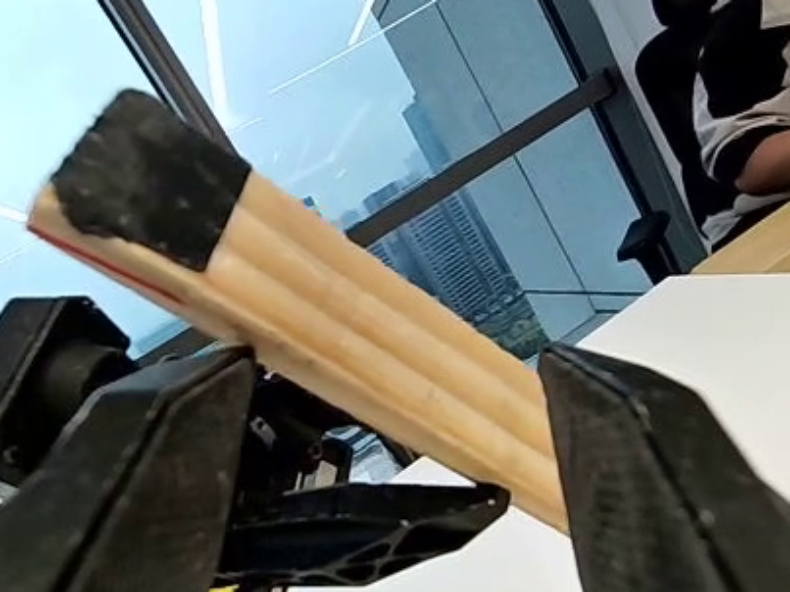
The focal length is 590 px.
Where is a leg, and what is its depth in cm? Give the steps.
Pixel: (283, 289)
Endpoints: (293, 379), (365, 253)
Size in pixels = √((365 - 293)² + (379 - 253)²) = 145 px
True size ≈ 2.9 cm
Distance from the camera = focal length · true size / size in pixels = 590 · 2.9 / 145 = 11.8 cm
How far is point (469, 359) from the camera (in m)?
0.133
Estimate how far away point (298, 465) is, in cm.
19.6
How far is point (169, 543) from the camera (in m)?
0.069
